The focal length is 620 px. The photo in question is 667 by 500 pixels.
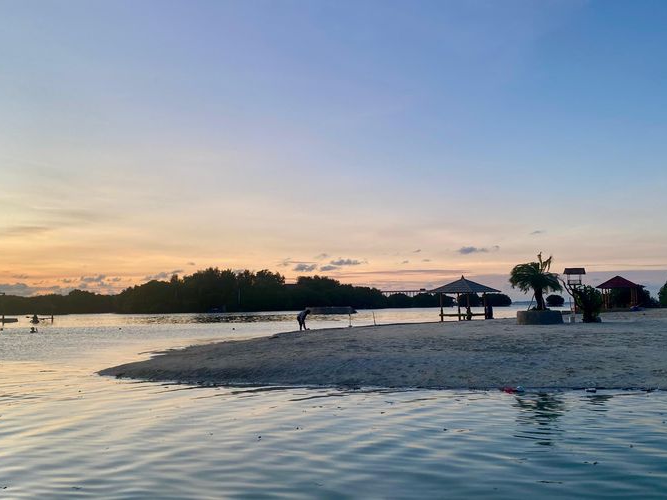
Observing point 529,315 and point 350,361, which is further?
point 529,315

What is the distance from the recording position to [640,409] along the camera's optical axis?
14908 millimetres

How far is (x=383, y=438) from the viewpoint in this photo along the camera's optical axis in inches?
495

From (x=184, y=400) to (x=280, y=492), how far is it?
10.1 meters

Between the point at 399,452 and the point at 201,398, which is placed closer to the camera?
the point at 399,452

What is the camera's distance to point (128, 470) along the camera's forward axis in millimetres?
10600

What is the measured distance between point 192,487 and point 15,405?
11.8 m

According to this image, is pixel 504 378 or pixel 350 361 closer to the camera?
pixel 504 378

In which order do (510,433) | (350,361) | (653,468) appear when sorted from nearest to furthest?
(653,468) < (510,433) < (350,361)

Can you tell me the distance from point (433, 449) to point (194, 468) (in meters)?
4.36

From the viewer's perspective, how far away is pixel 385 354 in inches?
991

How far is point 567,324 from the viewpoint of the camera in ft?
125

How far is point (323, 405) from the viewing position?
16.9 m

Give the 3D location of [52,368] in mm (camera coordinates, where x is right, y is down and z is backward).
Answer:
(-14249, 6014, -31339)

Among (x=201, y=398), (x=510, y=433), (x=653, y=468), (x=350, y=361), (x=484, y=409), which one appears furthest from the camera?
(x=350, y=361)

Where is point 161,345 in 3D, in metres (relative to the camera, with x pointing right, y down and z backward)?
(-13.27, 7.38, -47.72)

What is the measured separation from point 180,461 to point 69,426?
200 inches

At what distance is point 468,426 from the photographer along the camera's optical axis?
44.2 ft

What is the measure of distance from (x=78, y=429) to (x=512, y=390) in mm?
11958

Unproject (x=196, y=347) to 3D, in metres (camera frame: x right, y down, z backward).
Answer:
(-8.33, 5.94, -37.60)

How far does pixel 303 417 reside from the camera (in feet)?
49.8

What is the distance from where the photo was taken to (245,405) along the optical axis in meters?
17.4

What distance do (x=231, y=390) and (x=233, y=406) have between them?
357cm
